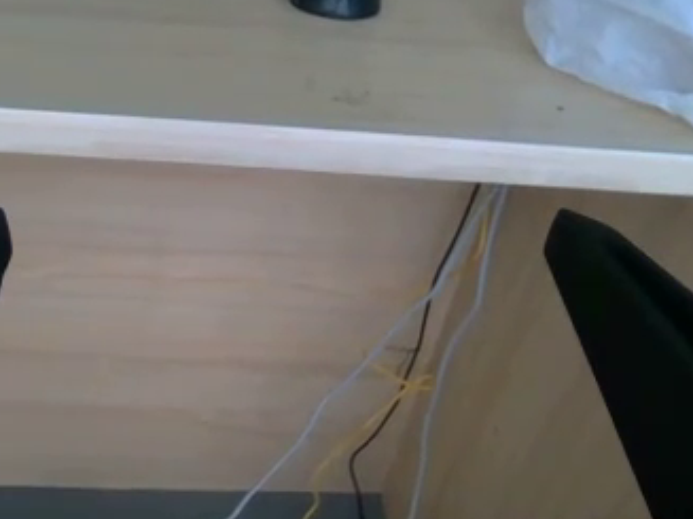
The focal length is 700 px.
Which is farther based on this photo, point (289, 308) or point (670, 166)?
point (289, 308)

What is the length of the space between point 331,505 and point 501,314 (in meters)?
0.49

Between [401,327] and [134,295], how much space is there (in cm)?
35.2

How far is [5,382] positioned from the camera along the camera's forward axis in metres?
0.90

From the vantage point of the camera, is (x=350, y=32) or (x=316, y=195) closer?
(x=350, y=32)

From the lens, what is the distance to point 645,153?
0.969ft

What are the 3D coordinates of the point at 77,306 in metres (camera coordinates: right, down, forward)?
(-0.345, 0.060, 0.831)

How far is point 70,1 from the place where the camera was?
0.32 m

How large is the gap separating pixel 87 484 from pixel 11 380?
262 mm

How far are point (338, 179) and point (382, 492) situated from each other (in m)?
0.58

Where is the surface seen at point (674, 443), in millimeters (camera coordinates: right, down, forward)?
(44, 25, 102)

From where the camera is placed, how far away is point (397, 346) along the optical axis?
95.0 cm

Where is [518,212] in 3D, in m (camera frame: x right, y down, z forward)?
(0.179, -0.050, 0.782)

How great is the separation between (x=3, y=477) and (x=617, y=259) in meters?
1.14

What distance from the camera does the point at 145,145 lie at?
25.3 centimetres

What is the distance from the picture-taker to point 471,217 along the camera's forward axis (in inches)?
32.56

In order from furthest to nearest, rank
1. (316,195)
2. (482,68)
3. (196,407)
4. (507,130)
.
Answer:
(196,407) > (316,195) > (482,68) > (507,130)

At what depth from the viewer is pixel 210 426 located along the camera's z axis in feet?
3.34

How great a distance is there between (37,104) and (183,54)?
0.07 metres

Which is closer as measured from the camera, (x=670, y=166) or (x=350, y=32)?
(x=670, y=166)

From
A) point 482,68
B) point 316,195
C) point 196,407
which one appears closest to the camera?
point 482,68

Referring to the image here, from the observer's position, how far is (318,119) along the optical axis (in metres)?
0.27

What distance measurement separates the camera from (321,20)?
348 mm
